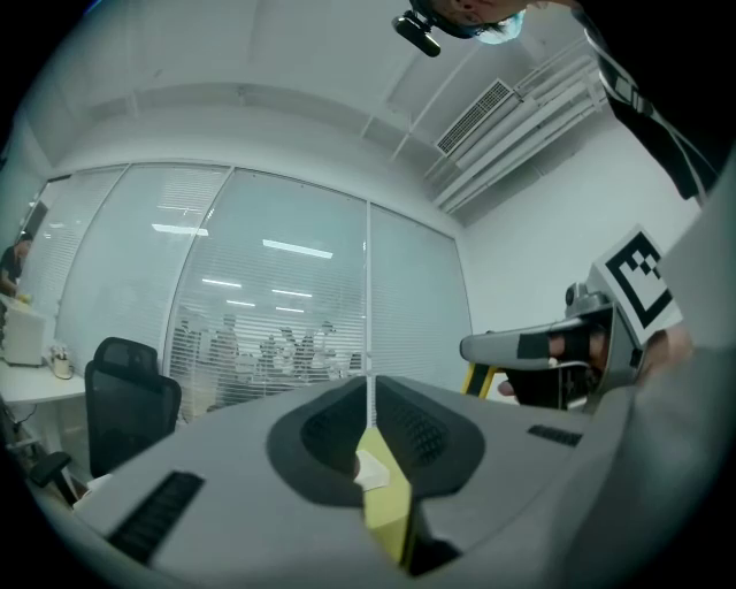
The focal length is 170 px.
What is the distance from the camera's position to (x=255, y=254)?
853 mm

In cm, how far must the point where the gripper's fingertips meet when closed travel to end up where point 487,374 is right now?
10.6

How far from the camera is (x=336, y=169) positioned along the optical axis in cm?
132.1

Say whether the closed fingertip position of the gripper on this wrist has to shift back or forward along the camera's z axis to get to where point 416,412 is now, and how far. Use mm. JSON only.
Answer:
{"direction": "back", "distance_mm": 41}

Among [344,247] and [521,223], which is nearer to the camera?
[344,247]

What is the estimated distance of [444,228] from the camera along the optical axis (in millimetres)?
1816

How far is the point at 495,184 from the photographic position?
166.6cm

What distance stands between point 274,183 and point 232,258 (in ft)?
2.092

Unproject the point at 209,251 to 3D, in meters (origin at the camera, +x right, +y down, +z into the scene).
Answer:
(-0.864, -0.227, 0.731)

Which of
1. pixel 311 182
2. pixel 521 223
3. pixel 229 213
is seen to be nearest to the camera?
pixel 229 213

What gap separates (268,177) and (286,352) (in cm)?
119.4

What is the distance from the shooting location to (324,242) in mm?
1074

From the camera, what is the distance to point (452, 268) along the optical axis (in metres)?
1.648

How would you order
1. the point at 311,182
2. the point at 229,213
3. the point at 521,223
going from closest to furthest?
the point at 229,213 < the point at 311,182 < the point at 521,223

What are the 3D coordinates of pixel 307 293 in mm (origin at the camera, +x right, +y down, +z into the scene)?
(-343, 5, 932)

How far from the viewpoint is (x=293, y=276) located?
3.029ft

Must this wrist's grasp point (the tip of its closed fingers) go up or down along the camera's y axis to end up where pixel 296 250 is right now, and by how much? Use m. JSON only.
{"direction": "up", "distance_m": 0.309}

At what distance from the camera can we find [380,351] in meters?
1.023

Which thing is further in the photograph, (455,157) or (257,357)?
(455,157)

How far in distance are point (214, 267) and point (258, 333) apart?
0.426 m

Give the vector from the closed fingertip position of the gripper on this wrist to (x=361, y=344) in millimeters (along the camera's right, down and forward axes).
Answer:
(-52, 249, 880)

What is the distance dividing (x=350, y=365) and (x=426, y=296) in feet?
2.612

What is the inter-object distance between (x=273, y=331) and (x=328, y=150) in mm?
1666

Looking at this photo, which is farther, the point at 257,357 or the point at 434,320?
the point at 434,320

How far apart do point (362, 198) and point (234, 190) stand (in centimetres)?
96.2

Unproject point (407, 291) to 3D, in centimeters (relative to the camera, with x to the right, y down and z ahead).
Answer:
(28.5, -1.1, 126.6)

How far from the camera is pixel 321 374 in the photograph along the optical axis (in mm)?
843
